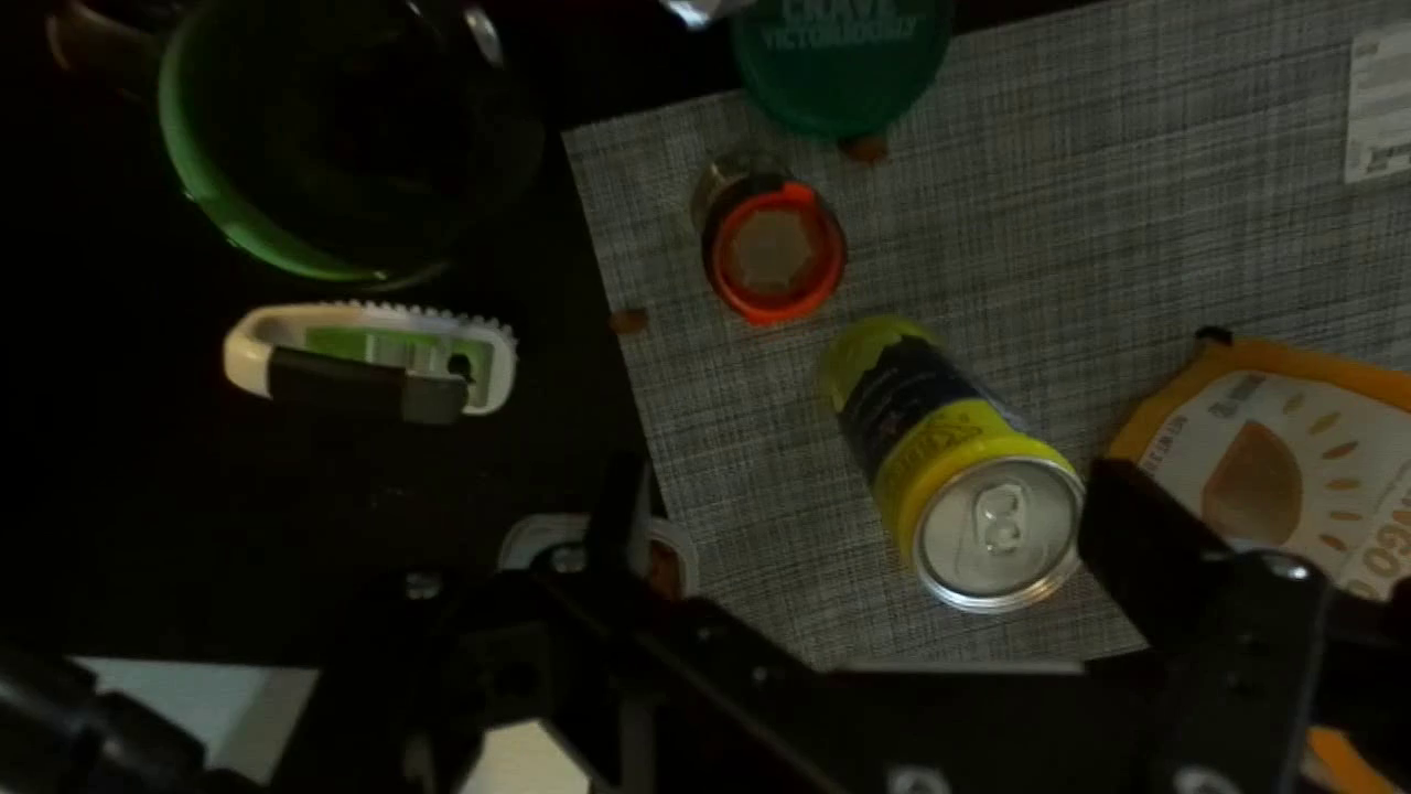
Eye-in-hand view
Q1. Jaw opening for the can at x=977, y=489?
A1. 5.8 cm

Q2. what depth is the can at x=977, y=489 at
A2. 25.6 cm

